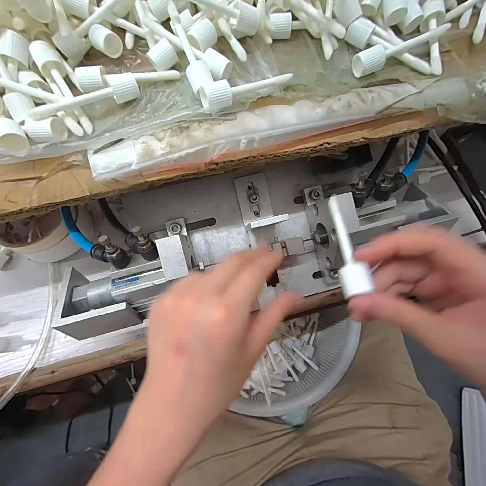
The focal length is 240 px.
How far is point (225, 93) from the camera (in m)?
0.187
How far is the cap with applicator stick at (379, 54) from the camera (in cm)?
21.2
